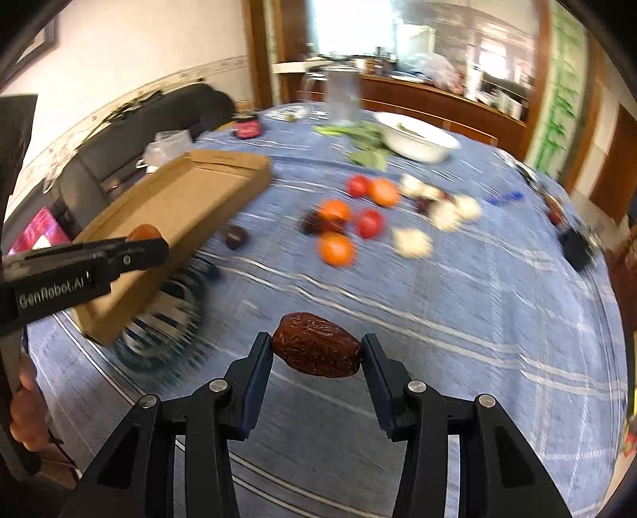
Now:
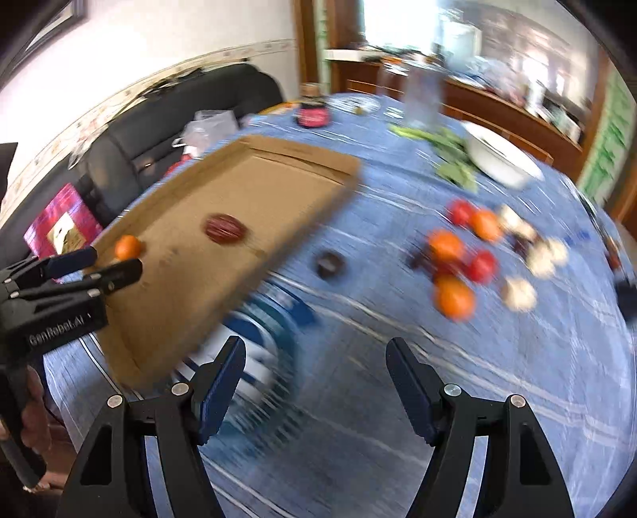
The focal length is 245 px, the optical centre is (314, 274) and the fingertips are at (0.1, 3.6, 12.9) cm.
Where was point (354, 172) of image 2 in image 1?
[266, 169]
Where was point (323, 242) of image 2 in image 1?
[234, 223]
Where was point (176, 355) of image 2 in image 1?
[123, 312]
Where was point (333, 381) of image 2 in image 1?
[232, 320]
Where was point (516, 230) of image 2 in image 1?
[418, 193]
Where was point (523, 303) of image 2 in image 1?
[414, 248]
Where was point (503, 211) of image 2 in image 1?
[403, 179]
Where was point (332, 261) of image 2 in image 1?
[236, 234]
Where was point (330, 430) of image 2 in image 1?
[228, 358]
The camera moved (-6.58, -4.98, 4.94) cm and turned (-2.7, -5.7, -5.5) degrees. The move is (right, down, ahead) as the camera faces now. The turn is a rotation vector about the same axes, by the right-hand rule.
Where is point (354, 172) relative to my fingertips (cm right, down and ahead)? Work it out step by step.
In image 1: (266, 169)
Lens distortion: too large to triangulate
Depth ≈ 25.6 cm
Right of the camera ≈ 4.4 cm
Down from the camera ≈ -11.5 cm
From the fingertips = (right, down, depth) − fingertips = (4.4, -11.5, 25.6) − (0.1, 3.6, 12.9) = (4.3, -15.1, 12.7) cm
Between the fingers? no
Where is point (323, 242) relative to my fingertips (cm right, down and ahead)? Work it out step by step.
In image 1: (234, 223)
Lens distortion: too large to triangulate
Depth ≈ 22.6 cm
Right of the camera = (x − centre x) × depth / focal length = (323 − 314) × 22.6 / 245 = 0.8 cm
Down from the camera = (y − centre y) × depth / focal length = (242 − 274) × 22.6 / 245 = -3.0 cm
From the fingertips = (right, down, depth) − fingertips = (0.8, -3.0, 22.6) − (0.1, 3.6, 12.9) = (0.7, -6.6, 9.7) cm
Between the fingers? no
